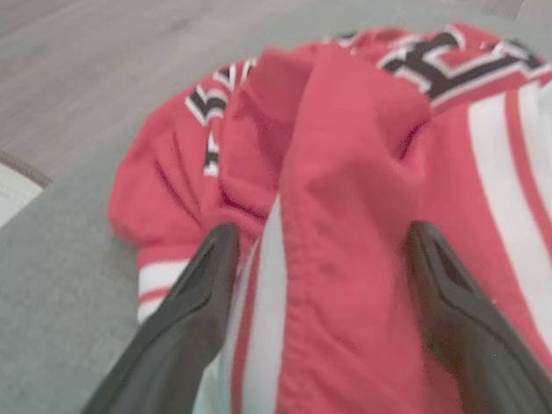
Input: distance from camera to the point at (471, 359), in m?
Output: The camera is 0.070 m from the point at (471, 359).
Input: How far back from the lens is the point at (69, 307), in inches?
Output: It's about 5.9 in away.
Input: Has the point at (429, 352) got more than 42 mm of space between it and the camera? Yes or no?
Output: Yes
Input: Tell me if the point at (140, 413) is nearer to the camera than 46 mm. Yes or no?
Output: No
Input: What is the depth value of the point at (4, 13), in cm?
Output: Looks like 99.3 cm.
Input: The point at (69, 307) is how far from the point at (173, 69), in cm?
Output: About 79.6 cm, straight-line.
